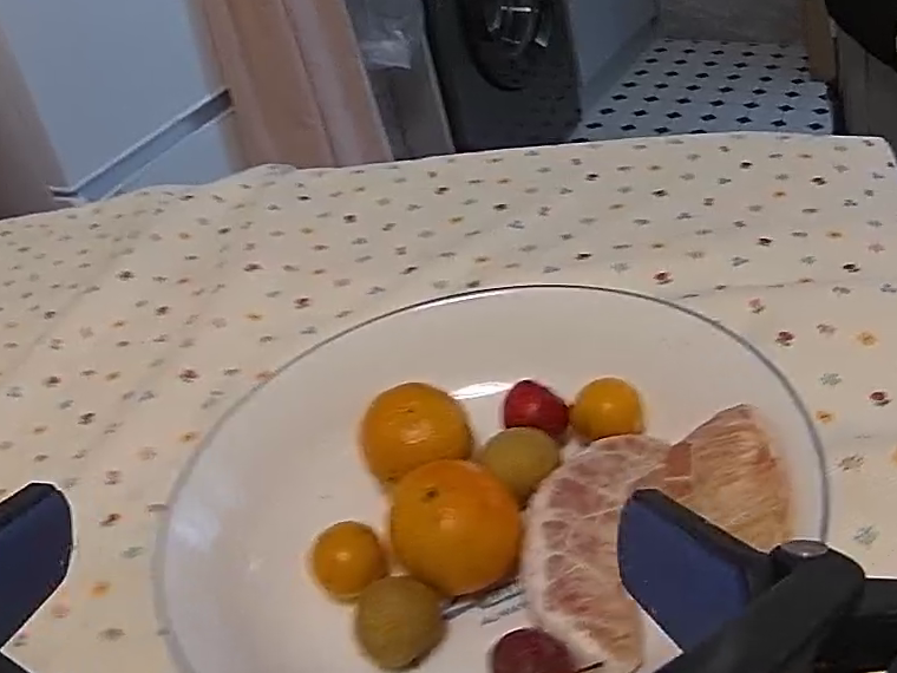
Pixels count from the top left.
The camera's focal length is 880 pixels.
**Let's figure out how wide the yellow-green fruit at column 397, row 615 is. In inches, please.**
around 1.0 inches

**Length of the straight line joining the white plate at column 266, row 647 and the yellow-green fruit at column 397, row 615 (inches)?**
around 1.7 inches

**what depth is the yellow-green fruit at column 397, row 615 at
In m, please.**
around 0.240 meters

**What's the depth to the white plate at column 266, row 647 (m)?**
around 0.253 meters

